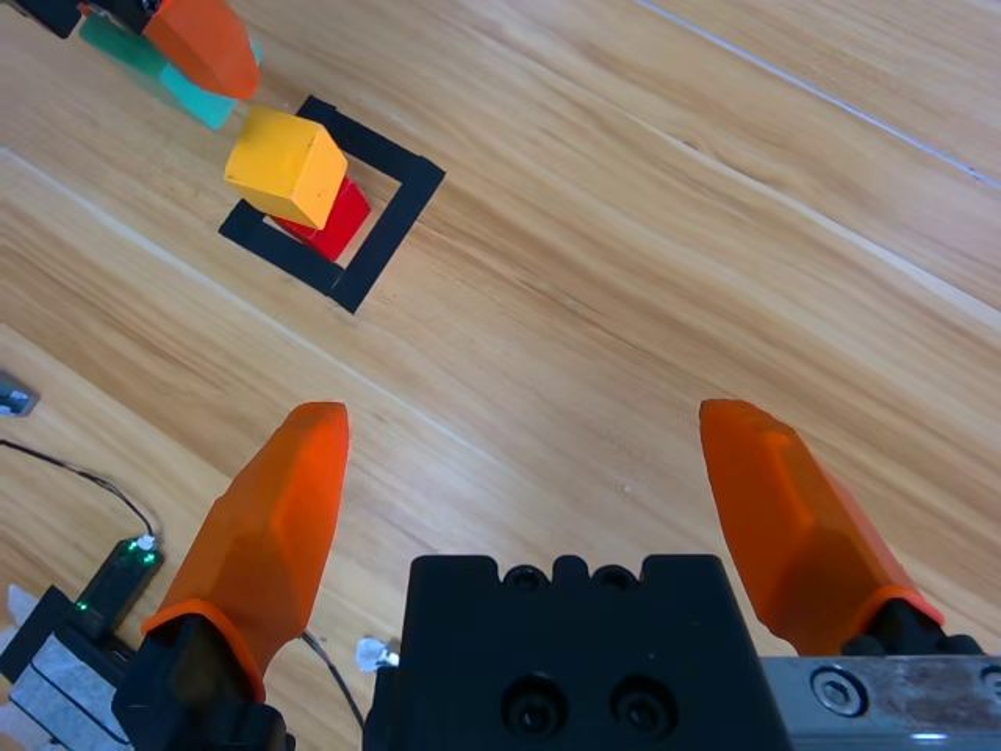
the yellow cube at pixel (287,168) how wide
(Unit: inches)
2.0
